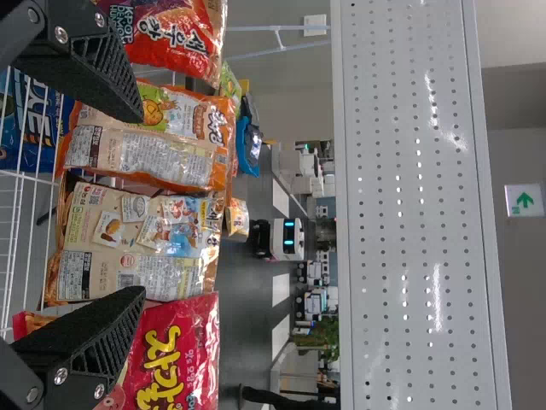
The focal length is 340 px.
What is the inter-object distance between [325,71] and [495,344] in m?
1.605

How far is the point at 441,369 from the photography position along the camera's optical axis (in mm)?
401

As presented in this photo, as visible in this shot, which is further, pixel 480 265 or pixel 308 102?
pixel 308 102

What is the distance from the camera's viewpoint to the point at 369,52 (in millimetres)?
468

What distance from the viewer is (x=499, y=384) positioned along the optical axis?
1.280ft

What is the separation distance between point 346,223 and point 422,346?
0.175m

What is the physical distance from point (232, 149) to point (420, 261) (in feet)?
0.990

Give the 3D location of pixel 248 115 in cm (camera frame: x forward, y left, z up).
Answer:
(176.5, 14.8, 45.9)

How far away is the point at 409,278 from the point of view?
16.58 inches

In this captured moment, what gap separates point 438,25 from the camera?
45.8 cm

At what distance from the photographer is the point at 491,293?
0.405 meters

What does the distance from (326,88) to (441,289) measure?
1.537 m

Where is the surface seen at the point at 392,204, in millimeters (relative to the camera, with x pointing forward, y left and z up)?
(437, -151, -2)

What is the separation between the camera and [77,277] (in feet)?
1.305

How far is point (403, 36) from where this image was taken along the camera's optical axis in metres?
0.463

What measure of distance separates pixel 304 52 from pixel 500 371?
1707 mm

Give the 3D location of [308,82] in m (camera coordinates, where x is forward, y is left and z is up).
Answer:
(1.774, -0.167, 0.638)

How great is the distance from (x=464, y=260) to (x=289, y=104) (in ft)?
5.513

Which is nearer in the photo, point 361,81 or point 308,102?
point 361,81

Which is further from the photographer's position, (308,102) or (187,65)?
(308,102)

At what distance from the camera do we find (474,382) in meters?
0.393
